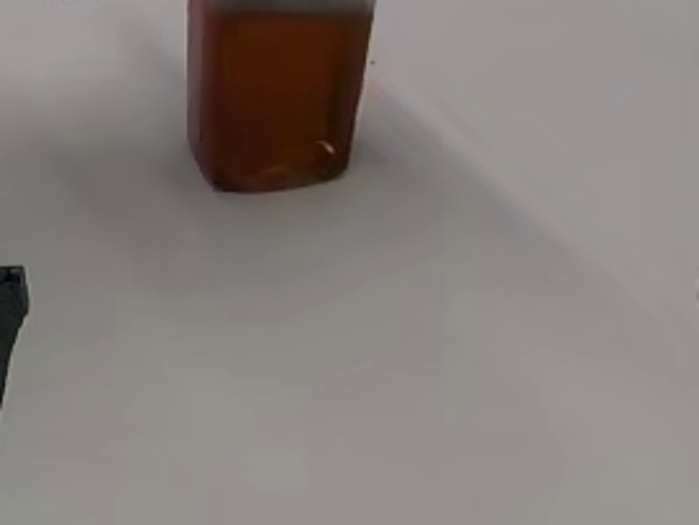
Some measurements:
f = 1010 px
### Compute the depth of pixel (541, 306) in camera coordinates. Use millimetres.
approximately 330 millimetres

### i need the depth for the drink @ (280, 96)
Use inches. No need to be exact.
approximately 13 inches

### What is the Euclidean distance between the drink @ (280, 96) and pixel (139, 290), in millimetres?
approximately 79 millimetres

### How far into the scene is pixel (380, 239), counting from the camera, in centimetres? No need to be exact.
approximately 34 centimetres

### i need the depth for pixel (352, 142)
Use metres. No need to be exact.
approximately 0.38 metres

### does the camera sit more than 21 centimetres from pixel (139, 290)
yes

